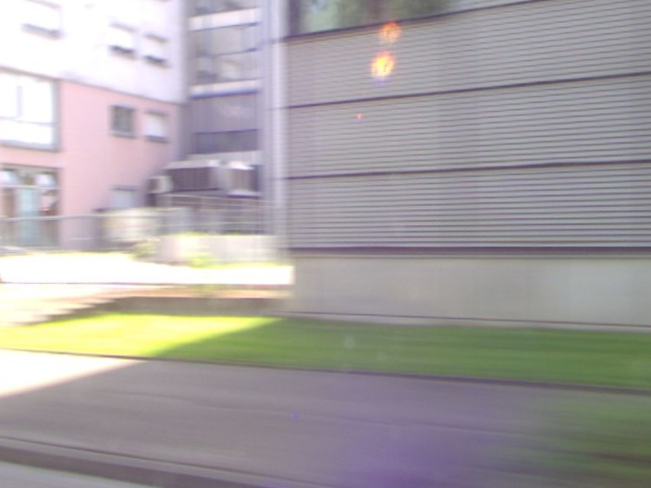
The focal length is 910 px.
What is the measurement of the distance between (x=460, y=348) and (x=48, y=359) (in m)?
5.11

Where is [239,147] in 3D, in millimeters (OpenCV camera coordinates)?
(-3975, -4275, 41824)

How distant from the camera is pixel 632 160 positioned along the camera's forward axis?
1198cm

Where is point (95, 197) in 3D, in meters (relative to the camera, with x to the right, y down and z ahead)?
(-9.43, -1.84, 37.14)

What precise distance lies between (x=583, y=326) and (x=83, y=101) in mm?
28358

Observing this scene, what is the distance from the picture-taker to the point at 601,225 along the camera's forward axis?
12.2 meters

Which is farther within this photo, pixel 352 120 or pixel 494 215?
pixel 352 120

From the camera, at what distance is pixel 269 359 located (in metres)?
10.6

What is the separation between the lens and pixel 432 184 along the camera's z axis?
1343cm

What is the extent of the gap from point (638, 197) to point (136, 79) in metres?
30.9

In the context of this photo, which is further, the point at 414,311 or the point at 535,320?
the point at 414,311

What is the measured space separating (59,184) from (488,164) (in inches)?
1022

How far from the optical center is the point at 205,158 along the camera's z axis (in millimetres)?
41269

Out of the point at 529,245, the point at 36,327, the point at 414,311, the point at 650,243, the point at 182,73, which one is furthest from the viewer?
the point at 182,73

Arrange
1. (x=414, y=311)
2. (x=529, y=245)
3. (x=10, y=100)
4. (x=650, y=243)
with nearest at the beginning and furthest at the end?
(x=650, y=243) < (x=529, y=245) < (x=414, y=311) < (x=10, y=100)

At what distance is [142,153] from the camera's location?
40.0 meters

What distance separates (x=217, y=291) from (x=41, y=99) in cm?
2043

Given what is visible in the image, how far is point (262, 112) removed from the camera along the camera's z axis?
41.1 m

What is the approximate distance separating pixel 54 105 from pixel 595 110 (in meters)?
27.7

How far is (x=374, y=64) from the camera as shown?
548 inches

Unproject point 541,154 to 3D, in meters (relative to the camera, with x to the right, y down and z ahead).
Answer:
(2.99, -1.18, 12.61)

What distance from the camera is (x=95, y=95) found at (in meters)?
37.2

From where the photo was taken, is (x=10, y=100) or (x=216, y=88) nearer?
(x=10, y=100)
